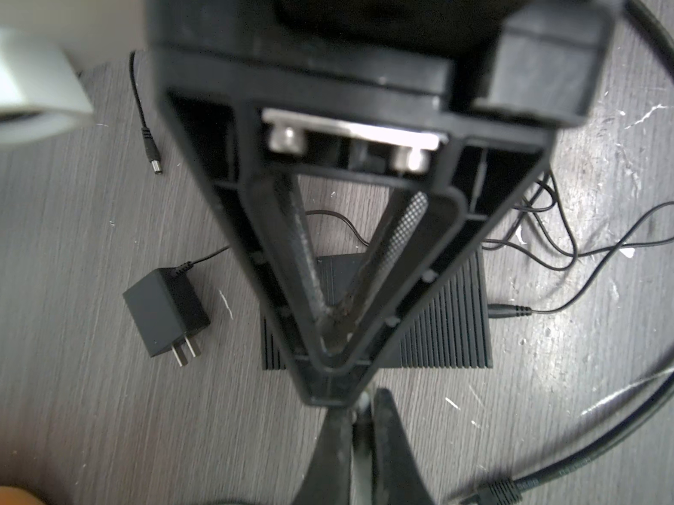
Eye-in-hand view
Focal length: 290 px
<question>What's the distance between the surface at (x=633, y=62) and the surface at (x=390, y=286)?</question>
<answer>0.230 meters</answer>
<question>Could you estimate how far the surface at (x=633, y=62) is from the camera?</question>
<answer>0.163 meters</answer>
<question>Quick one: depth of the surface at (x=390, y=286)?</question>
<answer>0.071 meters</answer>
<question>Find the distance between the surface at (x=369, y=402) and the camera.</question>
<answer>0.084 meters</answer>
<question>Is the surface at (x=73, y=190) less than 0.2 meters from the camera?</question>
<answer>no</answer>
